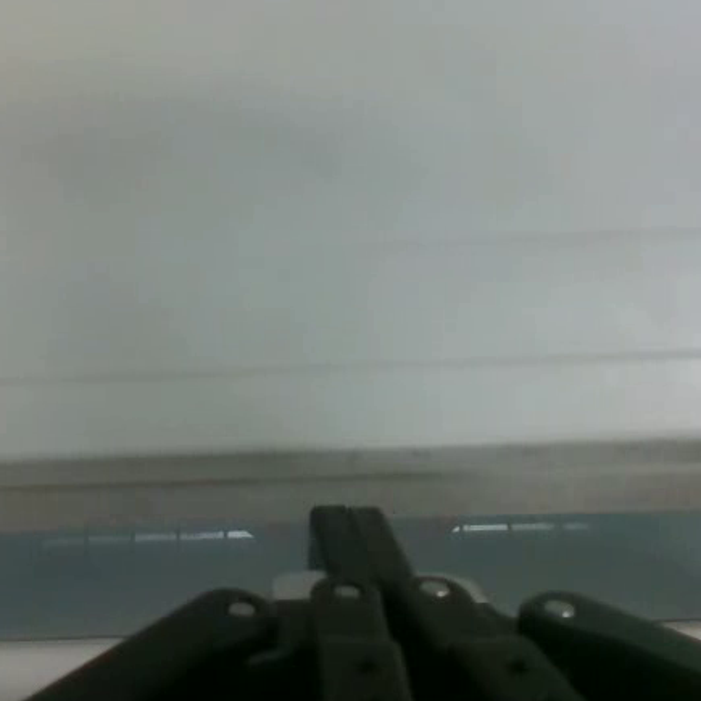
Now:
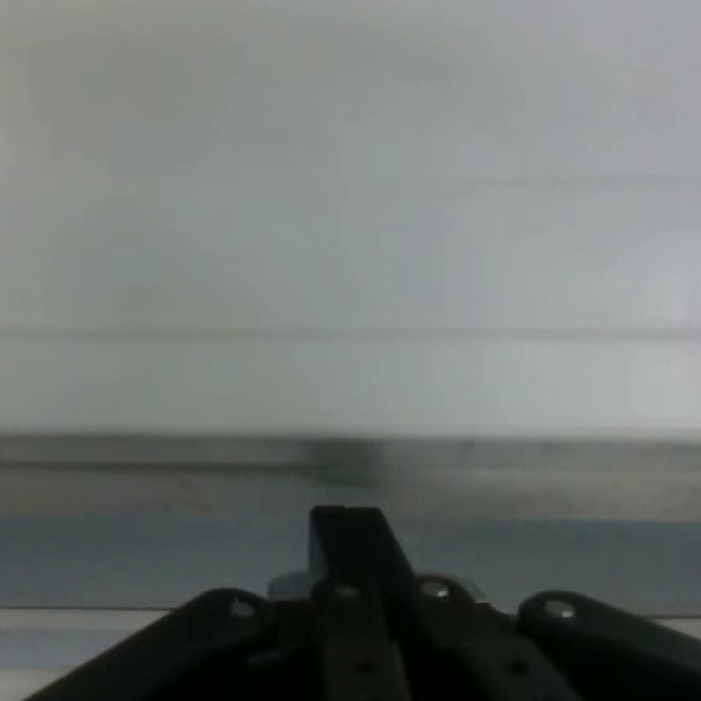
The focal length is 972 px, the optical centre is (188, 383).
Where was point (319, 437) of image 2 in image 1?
[231, 452]
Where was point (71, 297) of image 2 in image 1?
[33, 350]
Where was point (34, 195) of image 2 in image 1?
[2, 271]
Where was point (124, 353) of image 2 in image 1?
[76, 393]
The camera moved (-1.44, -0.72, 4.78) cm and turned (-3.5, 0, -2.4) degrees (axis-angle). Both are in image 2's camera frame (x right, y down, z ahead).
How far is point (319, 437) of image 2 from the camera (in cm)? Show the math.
Match in image 1: (231, 452)
Lens distortion: small
Corrected for the turn = (231, 452) rotated by (3.5, 0, 2.4) degrees = (229, 394)
Shift in x = 229 - 319 = -90 px
Pixels from centre = 229 - 188 = 41 px
Depth = (focal length · move right - pixels from centre · move ahead) / shift = (972 · (-1.44) - 41 · 4.78) / (-90) = (-1399.68 - 195.98) / (-90) = -1595.66 / (-90) = 17.7 cm
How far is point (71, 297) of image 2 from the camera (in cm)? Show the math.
Match in image 1: (33, 350)
Lens distortion: small
Corrected for the turn = (33, 350) rotated by (3.5, 0, 2.4) degrees = (35, 284)
Shift in x = 35 - 71 = -36 px
Pixels from centre = 35 - 188 = -153 px
Depth = (focal length · move right - pixels from centre · move ahead) / shift = (972 · (-1.44) - (-153) · 4.78) / (-36) = (-1399.68 - (-731.34)) / (-36) = -668.34 / (-36) = 18.6 cm
